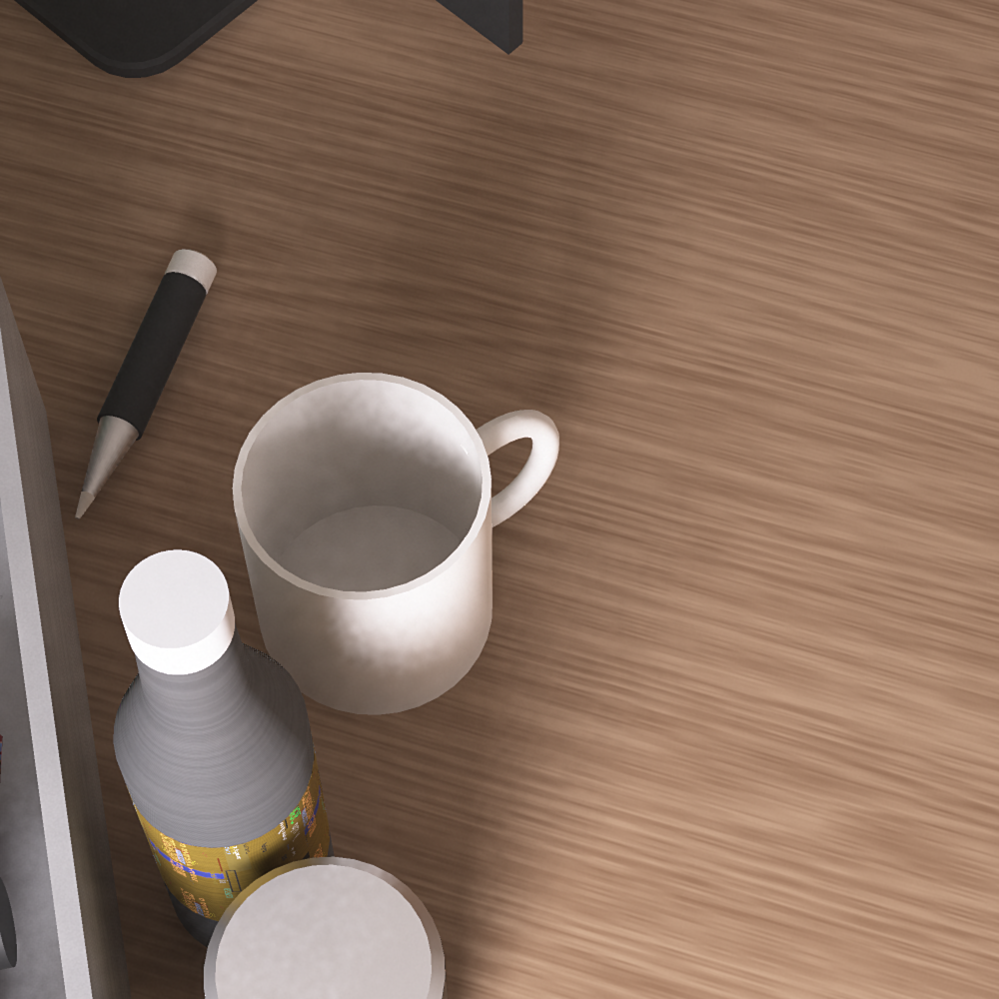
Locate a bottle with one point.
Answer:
[212, 742]

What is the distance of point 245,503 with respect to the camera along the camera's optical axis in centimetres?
82.8

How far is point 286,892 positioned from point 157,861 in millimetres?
71

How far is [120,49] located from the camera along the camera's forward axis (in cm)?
101.6

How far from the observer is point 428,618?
0.82 meters

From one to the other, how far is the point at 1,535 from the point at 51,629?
12.7 centimetres

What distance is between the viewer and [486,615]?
2.879 feet

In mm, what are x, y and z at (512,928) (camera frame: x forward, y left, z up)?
(844, -5, -152)

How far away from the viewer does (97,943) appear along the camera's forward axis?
0.75 metres

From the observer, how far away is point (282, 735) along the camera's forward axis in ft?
2.35

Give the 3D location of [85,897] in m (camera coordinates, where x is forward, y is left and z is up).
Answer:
(0.745, 0.130, -0.125)

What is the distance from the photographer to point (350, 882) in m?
0.74

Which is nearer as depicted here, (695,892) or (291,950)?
(291,950)

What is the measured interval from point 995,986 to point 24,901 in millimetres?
344

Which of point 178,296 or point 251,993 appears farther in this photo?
point 178,296

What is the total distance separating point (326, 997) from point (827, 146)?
455 mm

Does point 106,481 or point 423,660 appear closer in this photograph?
point 423,660

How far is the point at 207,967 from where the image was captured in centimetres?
72.8
